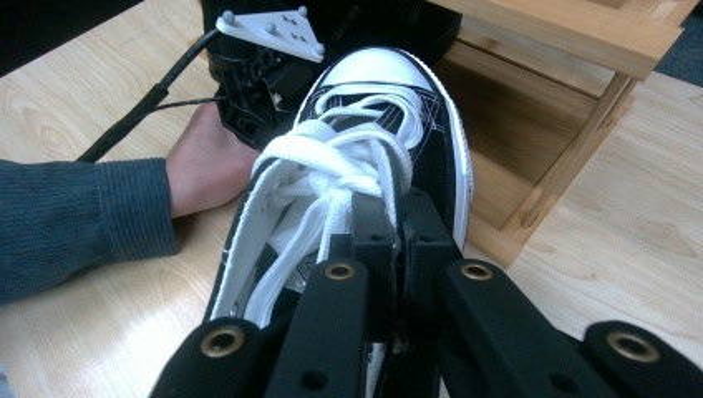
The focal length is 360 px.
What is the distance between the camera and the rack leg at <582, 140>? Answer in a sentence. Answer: It's 20.0 cm away.
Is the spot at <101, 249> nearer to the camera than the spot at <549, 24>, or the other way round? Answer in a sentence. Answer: The nearer one is the spot at <549, 24>.
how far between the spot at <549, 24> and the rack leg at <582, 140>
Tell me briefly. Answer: Close to 9.3 cm.
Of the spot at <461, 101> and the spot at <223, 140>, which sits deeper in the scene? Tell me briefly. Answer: The spot at <461, 101>, I'd say.
